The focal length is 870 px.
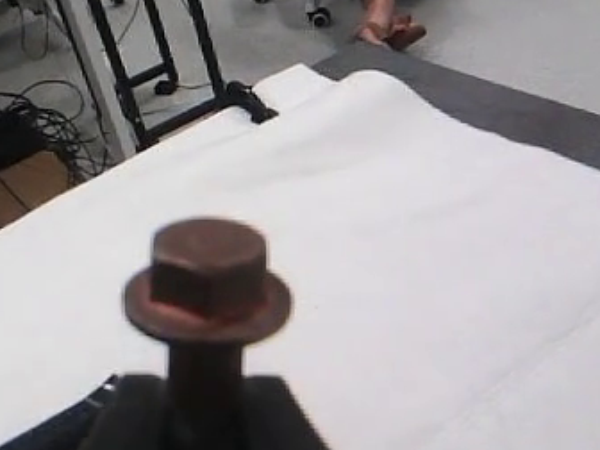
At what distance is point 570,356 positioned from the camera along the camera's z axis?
499 mm

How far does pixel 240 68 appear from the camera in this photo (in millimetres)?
2597

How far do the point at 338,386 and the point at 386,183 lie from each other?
202 mm

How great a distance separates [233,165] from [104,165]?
61.95 inches

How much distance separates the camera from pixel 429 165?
670mm

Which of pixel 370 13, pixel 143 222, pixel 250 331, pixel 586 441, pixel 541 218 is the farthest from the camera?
pixel 370 13

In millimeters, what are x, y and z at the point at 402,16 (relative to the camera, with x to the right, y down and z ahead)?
(296, -606, 2586)

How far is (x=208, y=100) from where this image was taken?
246.2cm

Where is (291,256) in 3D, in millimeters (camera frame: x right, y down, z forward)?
(-6, 22, 614)

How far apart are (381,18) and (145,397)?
2.408 m

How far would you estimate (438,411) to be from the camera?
19.07 inches

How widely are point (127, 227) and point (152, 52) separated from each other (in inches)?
83.79

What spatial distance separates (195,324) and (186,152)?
66.7 centimetres

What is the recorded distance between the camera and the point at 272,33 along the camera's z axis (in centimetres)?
274.8

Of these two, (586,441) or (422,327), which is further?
(422,327)

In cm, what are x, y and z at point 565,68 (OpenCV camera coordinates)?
(64.0, -38.2, 222.1)

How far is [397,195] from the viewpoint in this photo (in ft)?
2.121

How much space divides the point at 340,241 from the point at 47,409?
0.226m

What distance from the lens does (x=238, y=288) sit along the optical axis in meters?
0.099

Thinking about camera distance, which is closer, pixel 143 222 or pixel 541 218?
pixel 541 218

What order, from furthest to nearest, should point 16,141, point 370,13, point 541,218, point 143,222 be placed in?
point 370,13 > point 16,141 > point 143,222 > point 541,218

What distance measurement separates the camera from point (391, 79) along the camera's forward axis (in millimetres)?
752

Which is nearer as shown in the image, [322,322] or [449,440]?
[449,440]
